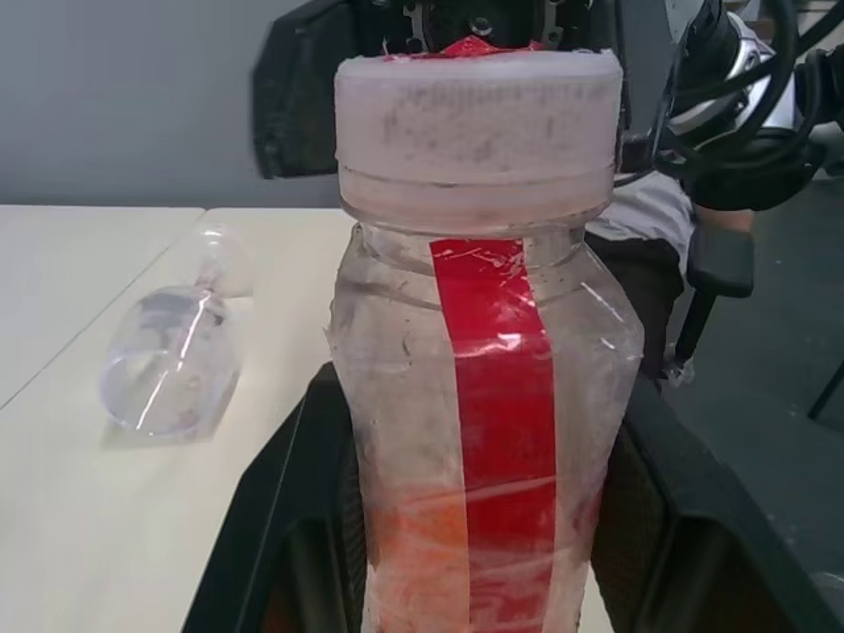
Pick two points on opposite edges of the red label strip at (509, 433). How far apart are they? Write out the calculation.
Physical size ≈ 1.1 cm
Endpoints: (461, 439), (555, 429)
Apparent size = √((555 - 461)² + (439 - 429)²) = 95 px
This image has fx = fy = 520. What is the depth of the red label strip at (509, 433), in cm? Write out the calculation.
Depth = focal length · physical size / apparent size = 520 · 1.1 / 95 = 6.0 cm
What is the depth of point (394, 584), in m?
0.074
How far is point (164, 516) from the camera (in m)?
0.253
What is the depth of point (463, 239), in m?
0.060
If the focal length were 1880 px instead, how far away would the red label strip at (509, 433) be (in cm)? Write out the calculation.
Depth = focal length · physical size / apparent size = 1880 · 1.1 / 95 = 21.8 cm
